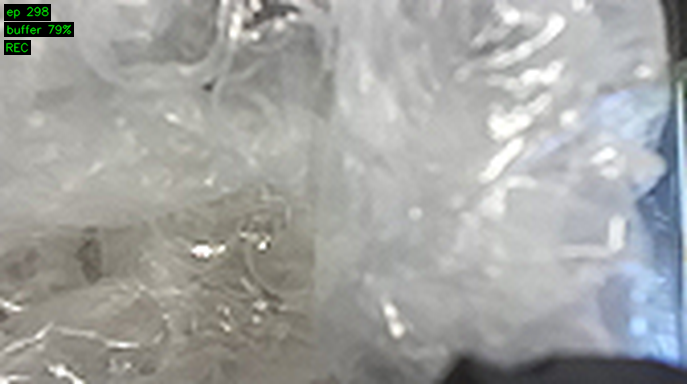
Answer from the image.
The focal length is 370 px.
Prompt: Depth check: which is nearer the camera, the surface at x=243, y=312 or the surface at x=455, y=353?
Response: the surface at x=455, y=353

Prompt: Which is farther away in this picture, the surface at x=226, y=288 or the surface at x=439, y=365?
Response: the surface at x=226, y=288

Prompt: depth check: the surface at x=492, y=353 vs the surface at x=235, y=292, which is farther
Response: the surface at x=235, y=292

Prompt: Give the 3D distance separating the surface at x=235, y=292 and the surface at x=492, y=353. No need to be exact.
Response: 5 inches

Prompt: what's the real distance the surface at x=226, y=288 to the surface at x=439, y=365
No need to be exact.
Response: 5 inches

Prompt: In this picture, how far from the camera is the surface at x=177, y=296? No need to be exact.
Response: 7 inches

